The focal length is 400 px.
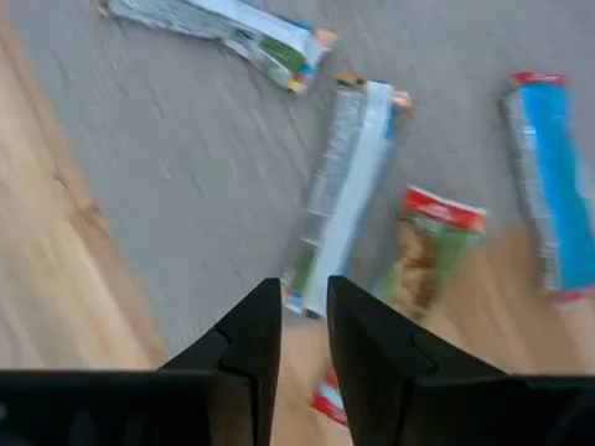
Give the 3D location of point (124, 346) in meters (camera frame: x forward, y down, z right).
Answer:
(0.223, 0.071, -0.099)

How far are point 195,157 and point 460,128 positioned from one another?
0.156 meters

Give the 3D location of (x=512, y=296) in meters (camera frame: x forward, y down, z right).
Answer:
(0.242, 0.043, 0.125)

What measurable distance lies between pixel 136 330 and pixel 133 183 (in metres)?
0.084

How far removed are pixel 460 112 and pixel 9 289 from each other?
11.08 inches

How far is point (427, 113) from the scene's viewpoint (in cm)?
24.0

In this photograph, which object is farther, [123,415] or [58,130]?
[58,130]

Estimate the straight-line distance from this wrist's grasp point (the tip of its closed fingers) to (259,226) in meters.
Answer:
0.125

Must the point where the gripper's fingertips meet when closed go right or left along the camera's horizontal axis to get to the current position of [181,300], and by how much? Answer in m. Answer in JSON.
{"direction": "left", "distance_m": 0.069}

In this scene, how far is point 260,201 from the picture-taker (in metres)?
0.231

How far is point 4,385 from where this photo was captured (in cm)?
3.3

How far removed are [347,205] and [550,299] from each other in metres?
0.136

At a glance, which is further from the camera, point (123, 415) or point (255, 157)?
point (255, 157)

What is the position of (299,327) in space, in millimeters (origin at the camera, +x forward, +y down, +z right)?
(231, 60, 1)

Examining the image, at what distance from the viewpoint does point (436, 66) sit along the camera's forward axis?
241 mm

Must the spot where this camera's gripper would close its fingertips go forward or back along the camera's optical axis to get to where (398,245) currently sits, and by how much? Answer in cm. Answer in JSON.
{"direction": "forward", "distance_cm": 11.5}

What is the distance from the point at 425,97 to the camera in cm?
24.0

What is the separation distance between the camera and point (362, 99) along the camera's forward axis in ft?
0.742

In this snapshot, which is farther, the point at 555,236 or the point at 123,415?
the point at 555,236

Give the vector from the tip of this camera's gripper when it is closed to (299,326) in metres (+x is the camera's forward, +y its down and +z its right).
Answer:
(0.121, 0.039, -0.002)

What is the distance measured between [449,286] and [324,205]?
0.087 m

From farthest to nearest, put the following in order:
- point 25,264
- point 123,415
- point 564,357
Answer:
1. point 564,357
2. point 25,264
3. point 123,415

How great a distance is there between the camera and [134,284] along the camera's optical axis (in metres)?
0.224

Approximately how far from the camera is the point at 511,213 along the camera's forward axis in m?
0.243

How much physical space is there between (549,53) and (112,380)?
0.961 ft

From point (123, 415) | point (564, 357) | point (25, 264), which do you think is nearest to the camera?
point (123, 415)

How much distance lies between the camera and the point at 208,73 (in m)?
0.230
